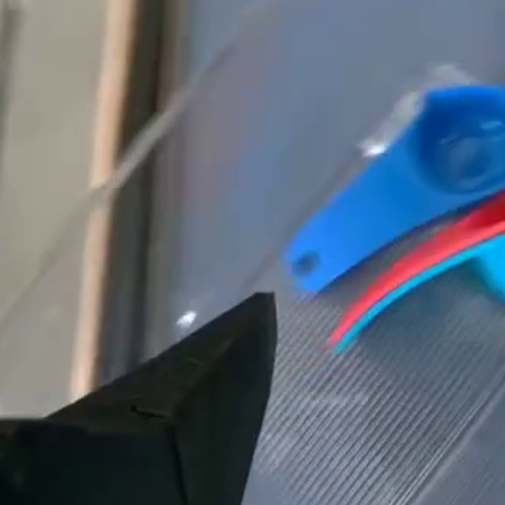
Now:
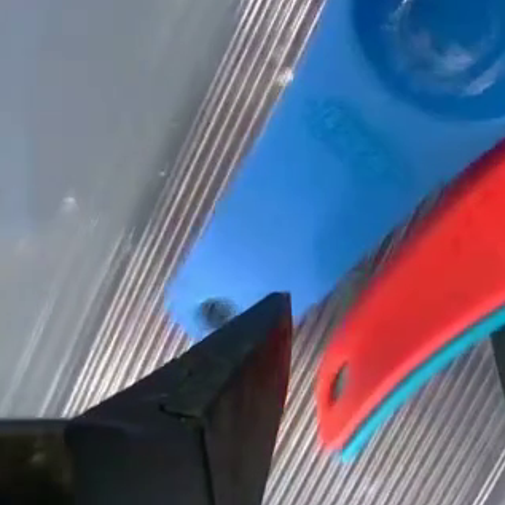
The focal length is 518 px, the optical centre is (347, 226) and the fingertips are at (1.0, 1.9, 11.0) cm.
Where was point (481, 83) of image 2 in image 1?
[473, 182]
